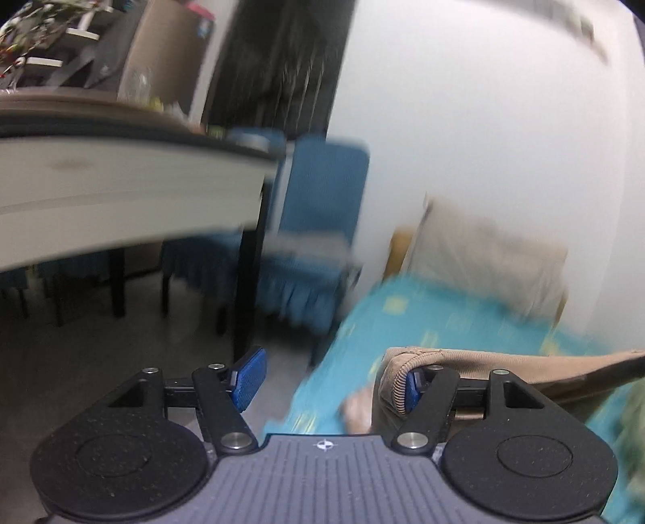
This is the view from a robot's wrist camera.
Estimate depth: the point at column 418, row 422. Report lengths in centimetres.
Approx. 6.7 centimetres

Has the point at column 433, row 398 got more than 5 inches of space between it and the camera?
No

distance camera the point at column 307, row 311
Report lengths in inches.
Approx. 43.7 inches

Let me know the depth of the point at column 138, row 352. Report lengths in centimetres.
Approx. 100.1 centimetres

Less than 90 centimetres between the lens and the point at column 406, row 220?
No

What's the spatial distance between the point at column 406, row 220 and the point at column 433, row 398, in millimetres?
Approx. 1324 millimetres

